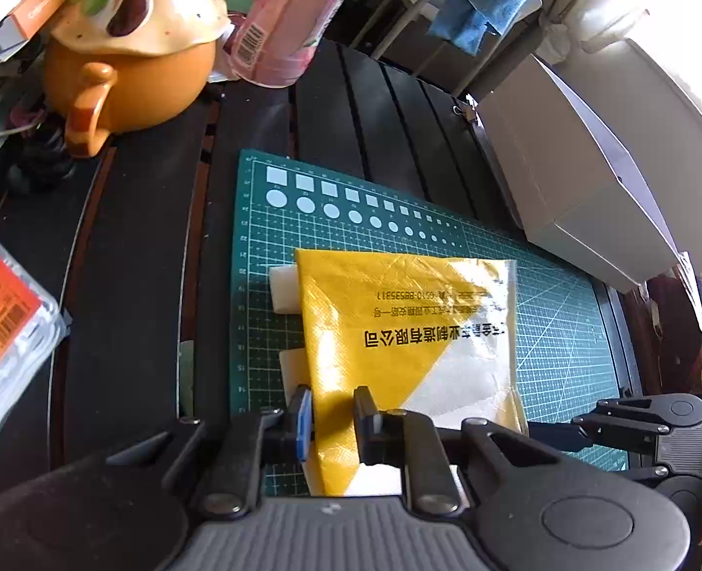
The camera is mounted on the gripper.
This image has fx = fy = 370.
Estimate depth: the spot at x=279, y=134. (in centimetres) Close to 24.1 cm.
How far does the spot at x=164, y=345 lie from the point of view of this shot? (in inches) 5.8 in from the camera.
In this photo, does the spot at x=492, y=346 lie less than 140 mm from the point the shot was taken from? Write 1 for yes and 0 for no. 0
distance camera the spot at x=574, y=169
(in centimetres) Close to 28.7 cm.
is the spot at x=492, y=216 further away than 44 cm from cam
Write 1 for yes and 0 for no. 0
